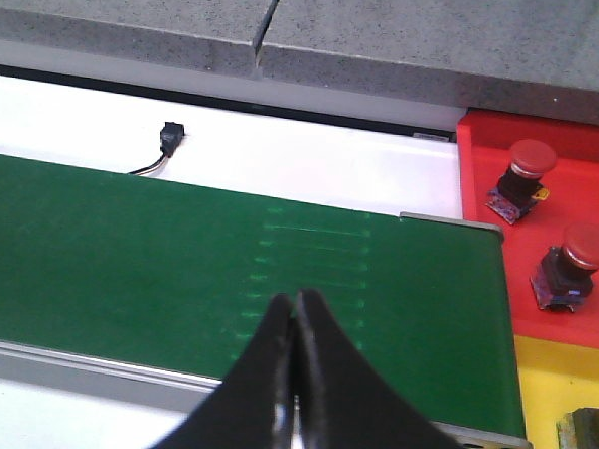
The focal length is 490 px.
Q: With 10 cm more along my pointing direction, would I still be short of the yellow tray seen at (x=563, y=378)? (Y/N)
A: Y.
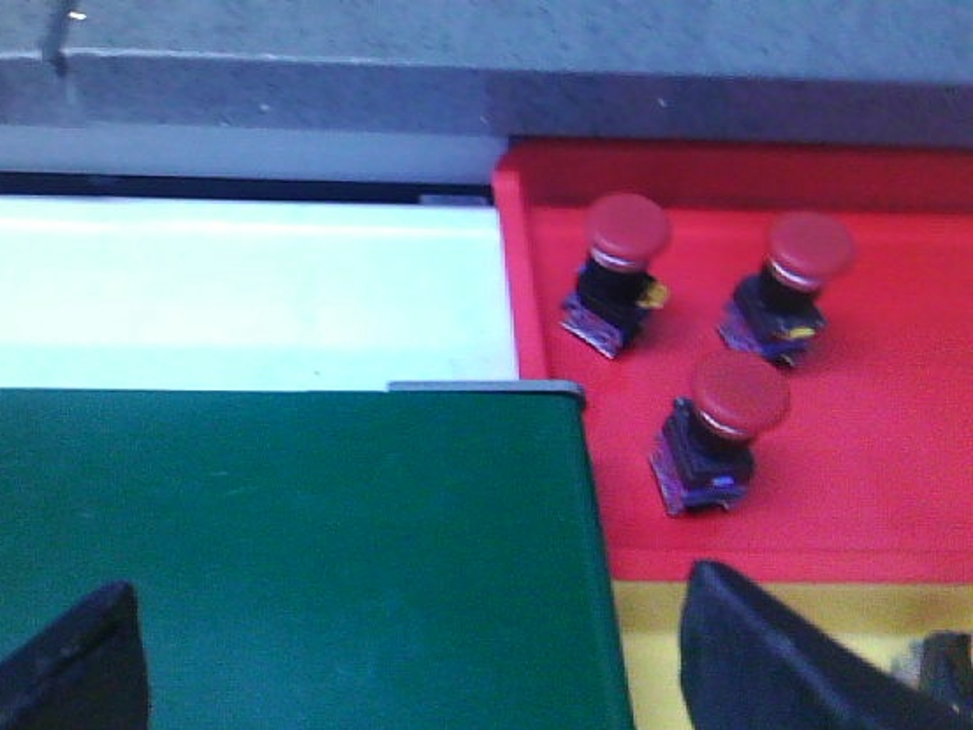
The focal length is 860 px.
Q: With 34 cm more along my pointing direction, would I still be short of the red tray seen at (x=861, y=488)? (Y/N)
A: N.
